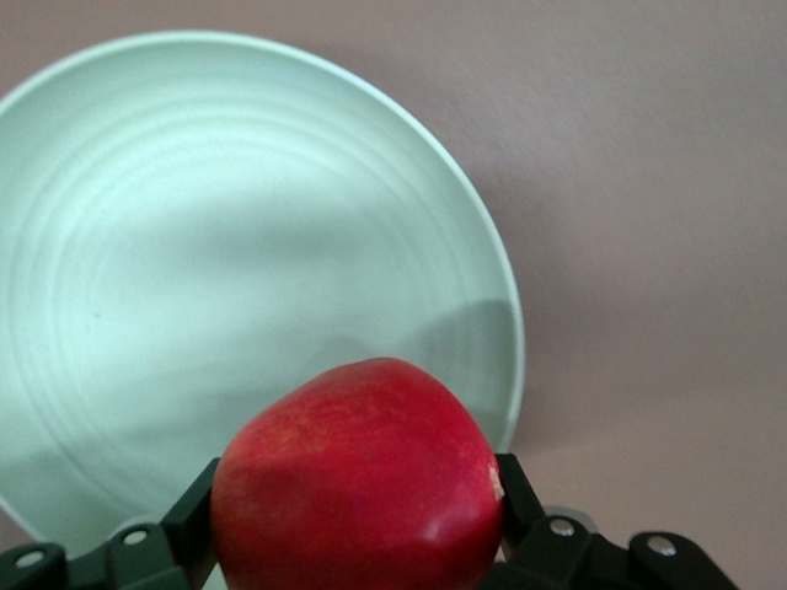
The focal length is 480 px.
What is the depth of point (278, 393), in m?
0.207
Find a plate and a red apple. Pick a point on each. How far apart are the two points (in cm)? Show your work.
Plate: pixel (234, 224), depth ≈ 19.2 cm
Red apple: pixel (359, 484), depth ≈ 11.1 cm
Gap in the image plane ≈ 9.3 cm
Depth gap = 19.2 - 11.1 = 8.1 cm
Total distance = sqrt(gap in the image plane^2 + depth gap^2) = sqrt(9.3^2 + 8.1^2) = 12.3 cm
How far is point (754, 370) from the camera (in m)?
0.199
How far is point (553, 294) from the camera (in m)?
0.196
